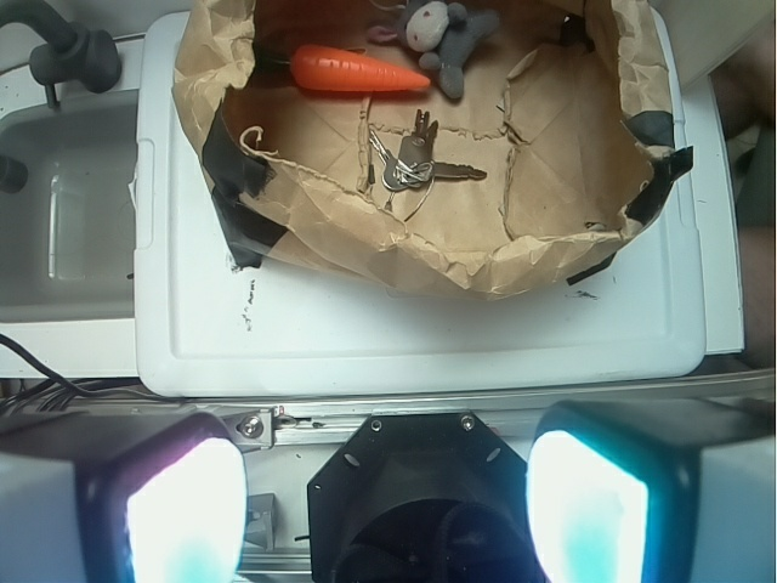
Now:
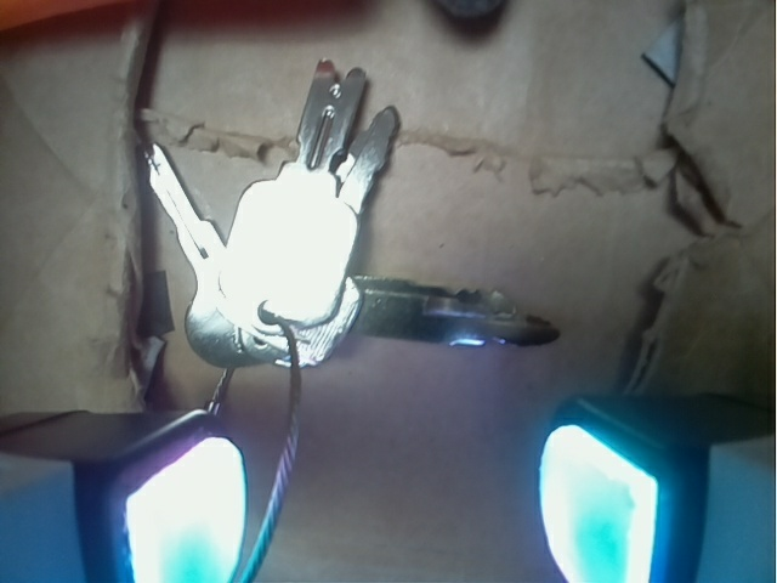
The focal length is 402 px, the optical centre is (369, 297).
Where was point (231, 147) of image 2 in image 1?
[393, 131]
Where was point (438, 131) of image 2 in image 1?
[448, 126]
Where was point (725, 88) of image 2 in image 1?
[518, 110]
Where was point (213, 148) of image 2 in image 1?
[387, 131]
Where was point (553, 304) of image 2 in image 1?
[483, 167]
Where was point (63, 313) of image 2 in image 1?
[336, 179]
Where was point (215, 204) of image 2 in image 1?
[389, 146]
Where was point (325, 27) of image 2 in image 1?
[417, 102]
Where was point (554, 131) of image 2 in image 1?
[477, 125]
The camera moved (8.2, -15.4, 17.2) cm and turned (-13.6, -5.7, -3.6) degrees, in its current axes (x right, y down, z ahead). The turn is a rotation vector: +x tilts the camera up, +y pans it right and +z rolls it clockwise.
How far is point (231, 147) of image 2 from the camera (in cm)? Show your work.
Match in image 1: (393, 131)
Lens distortion: small
Corrected for the turn = (393, 131) rotated by (13.6, 5.7, 3.6) degrees = (456, 5)
Parallax in x = 456 - 231 = 225 px
Pixels from centre = 456 - 369 = 87 px
Depth = (focal length * move right - pixels from centre * move ahead) / parallax = (402 * 8.2 - 87 * 17.2) / 225 = (3296.4 - 1496.4) / 225 = 1800 / 225 = 8.0 cm
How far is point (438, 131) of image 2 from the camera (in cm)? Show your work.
Match in image 1: (448, 126)
Lens distortion: small
Corrected for the turn = (448, 126) rotated by (13.6, 5.7, 3.6) degrees = (522, -1)
Parallax in y = -1 - 131 = -132 px
Pixels from centre = -1 - 297 = -298 px
Depth = (focal length * move down - pixels from centre * move ahead) / parallax = (402 * (-15.4) - (-298) * 17.2) / (-132) = (-6190.8 - (-5125.6)) / (-132) = -1065.2 / (-132) = 8.1 cm
